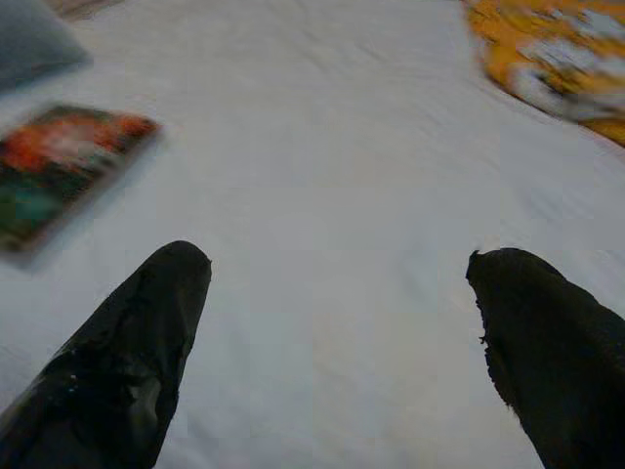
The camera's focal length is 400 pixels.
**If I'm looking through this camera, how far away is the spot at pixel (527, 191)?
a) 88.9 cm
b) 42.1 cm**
b

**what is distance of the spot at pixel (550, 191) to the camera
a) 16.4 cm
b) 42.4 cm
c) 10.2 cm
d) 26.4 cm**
b

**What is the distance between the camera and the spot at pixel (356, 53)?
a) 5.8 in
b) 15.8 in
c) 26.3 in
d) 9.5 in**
c

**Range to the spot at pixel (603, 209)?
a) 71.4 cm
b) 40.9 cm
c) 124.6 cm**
b

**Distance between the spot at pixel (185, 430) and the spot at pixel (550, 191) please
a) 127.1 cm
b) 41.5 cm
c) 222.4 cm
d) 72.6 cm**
b

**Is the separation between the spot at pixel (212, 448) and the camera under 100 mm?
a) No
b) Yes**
a

